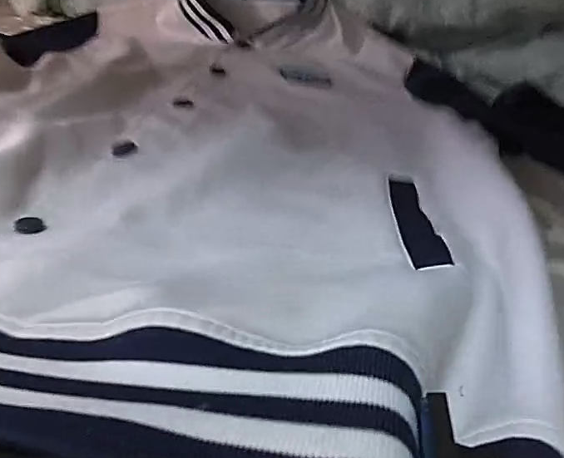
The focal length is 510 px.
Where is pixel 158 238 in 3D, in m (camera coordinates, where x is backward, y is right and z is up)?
(-0.245, -0.061, -0.004)

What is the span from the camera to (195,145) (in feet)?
1.128

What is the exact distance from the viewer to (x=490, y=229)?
25.4 cm

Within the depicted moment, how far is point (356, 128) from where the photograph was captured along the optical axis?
16.29 inches

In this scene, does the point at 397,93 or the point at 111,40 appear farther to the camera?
the point at 111,40

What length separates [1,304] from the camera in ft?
0.629

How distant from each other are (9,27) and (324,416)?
2.551ft

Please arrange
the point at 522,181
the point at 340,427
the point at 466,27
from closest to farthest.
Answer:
the point at 340,427
the point at 522,181
the point at 466,27

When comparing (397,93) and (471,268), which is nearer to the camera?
(471,268)

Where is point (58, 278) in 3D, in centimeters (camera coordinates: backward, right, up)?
(-21.0, -10.0, -1.9)

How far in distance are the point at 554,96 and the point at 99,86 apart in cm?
54.3

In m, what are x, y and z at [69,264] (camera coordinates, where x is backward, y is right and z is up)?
(-0.219, -0.098, -0.014)

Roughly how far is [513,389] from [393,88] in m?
0.460

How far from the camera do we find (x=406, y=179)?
32.9cm

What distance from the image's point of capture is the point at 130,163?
317 mm

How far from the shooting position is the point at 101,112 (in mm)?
385

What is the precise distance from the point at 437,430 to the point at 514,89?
1.798ft

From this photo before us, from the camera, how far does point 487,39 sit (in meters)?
0.621

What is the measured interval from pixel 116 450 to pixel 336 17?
0.625m

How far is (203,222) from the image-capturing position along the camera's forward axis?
262 mm

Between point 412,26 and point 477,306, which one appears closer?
point 477,306

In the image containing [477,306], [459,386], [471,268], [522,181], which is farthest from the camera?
[522,181]

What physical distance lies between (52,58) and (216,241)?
442mm
